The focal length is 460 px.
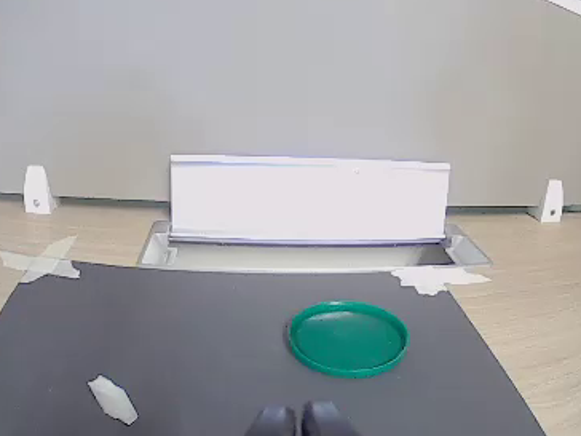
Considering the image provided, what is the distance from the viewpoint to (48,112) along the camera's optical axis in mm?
441

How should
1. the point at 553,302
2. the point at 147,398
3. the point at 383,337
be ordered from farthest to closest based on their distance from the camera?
1. the point at 553,302
2. the point at 383,337
3. the point at 147,398

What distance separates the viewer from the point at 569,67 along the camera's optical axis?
0.467m

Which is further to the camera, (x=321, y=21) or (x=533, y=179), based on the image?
(x=533, y=179)

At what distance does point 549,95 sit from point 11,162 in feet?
2.335

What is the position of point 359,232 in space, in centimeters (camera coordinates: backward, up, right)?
(-50.5, -1.6, 7.7)

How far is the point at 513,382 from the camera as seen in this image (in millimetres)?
255

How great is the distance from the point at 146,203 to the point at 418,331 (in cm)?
34.5

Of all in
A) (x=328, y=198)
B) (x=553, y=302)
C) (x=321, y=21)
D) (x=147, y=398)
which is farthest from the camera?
(x=328, y=198)

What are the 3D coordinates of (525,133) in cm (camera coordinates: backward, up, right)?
(-50.0, 10.3, 29.9)

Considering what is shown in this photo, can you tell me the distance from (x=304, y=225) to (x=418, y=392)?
27.0 cm

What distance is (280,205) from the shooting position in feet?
1.610

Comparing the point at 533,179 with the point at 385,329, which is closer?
the point at 385,329

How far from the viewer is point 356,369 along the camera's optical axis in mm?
281

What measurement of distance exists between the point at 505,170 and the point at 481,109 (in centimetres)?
9.1

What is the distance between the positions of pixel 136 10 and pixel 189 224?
24.4 cm

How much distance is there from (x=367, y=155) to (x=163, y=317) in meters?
0.290

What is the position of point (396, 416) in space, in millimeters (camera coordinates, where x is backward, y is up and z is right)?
(-238, -122, 61)

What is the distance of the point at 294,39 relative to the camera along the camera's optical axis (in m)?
0.437

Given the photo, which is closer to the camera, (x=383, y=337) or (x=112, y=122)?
(x=383, y=337)

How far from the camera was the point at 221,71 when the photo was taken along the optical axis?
1.459 feet

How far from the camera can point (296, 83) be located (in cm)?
45.7

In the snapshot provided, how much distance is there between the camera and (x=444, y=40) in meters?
0.447
